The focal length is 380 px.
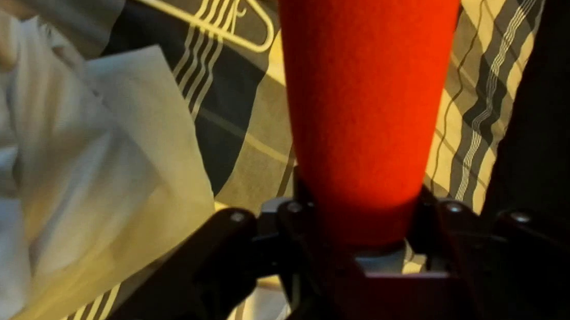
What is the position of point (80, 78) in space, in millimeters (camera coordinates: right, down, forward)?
(-146, -58, 267)

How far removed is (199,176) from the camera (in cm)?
35.9

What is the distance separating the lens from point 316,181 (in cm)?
13.1

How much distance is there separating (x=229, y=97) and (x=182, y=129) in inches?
3.09

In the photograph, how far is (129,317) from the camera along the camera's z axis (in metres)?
0.081

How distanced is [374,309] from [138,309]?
50 mm

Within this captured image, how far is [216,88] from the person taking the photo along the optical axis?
384 mm

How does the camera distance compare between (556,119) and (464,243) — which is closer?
(464,243)

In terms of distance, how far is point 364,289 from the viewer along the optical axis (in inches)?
3.21

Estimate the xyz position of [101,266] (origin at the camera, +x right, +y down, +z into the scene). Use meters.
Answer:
(-0.145, 0.084, 0.298)

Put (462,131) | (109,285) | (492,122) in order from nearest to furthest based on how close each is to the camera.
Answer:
(109,285)
(462,131)
(492,122)

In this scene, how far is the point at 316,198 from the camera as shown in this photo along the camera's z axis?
136mm

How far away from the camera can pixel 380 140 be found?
0.115m

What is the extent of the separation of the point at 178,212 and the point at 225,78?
145 millimetres

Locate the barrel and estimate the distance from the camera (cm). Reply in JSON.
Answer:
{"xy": [369, 77], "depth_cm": 10.4}

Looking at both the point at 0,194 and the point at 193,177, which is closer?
the point at 0,194

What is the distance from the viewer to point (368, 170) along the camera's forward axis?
0.121 meters

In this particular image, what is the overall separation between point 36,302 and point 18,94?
0.141 meters
